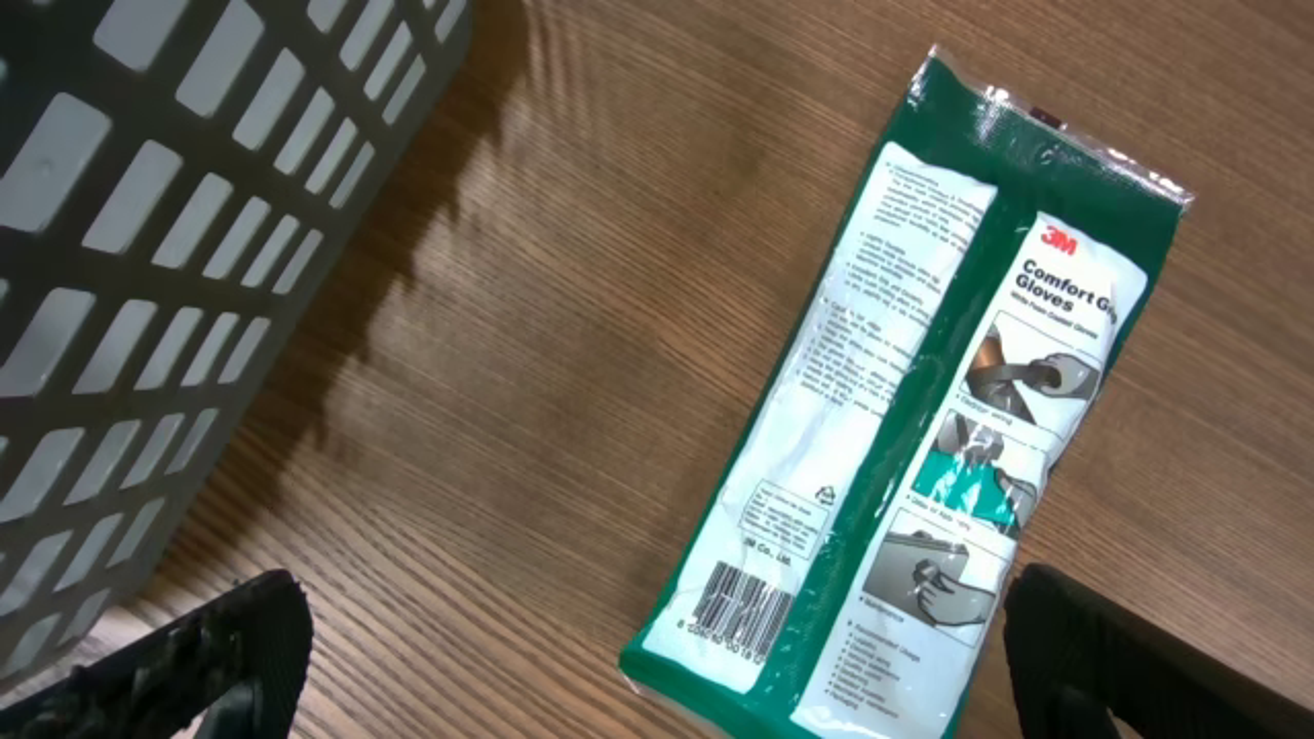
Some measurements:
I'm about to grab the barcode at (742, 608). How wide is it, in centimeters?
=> about 3.5cm
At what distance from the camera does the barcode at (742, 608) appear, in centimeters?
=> about 26.8cm
